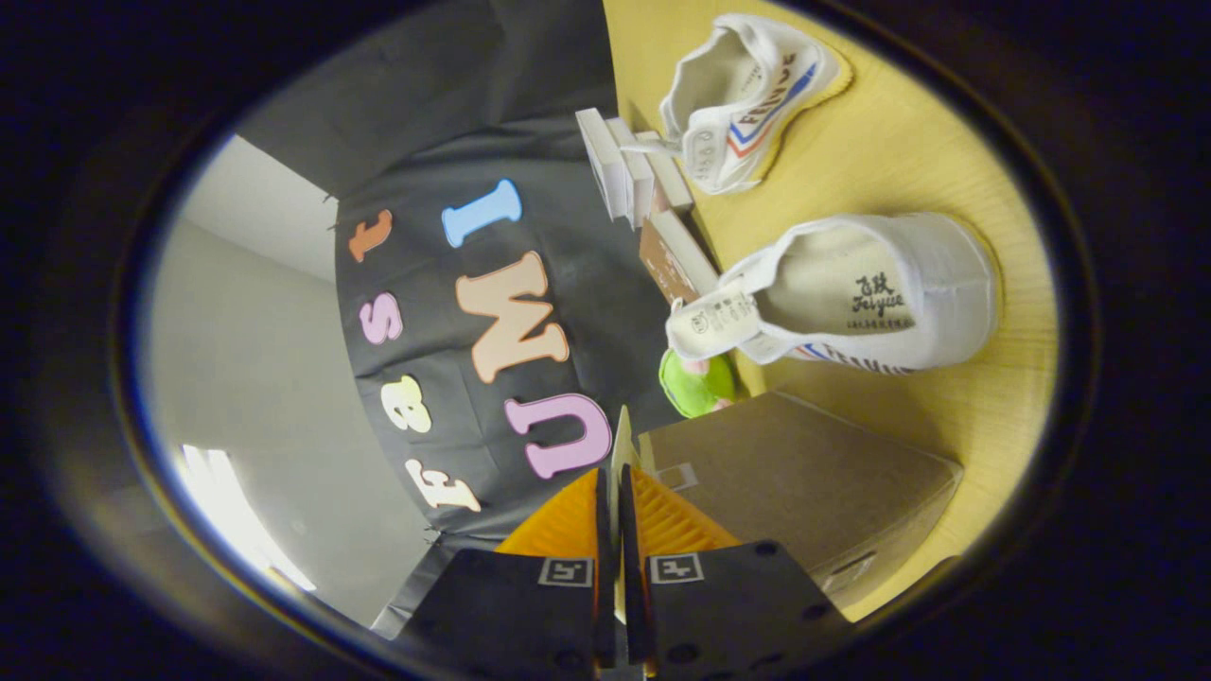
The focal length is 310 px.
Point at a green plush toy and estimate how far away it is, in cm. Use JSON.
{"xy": [700, 389], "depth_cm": 44.4}
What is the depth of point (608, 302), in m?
0.902
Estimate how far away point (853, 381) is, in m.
0.178
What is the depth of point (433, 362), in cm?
99.5
